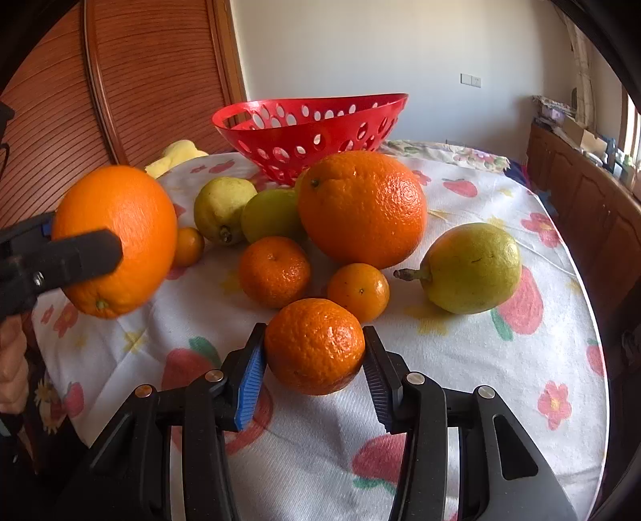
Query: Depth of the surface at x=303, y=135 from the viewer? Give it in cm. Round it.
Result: 19
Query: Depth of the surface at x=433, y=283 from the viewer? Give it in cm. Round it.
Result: 13
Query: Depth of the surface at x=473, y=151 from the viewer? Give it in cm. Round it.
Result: 100
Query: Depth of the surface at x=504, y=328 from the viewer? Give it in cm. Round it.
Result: 13
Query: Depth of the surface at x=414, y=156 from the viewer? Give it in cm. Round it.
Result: 102
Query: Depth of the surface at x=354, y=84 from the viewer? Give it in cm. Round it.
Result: 159
